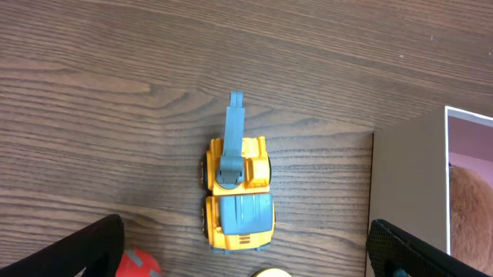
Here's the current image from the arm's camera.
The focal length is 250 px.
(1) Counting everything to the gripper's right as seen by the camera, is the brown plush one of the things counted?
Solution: yes
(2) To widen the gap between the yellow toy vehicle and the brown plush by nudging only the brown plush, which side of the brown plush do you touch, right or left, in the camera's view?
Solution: left
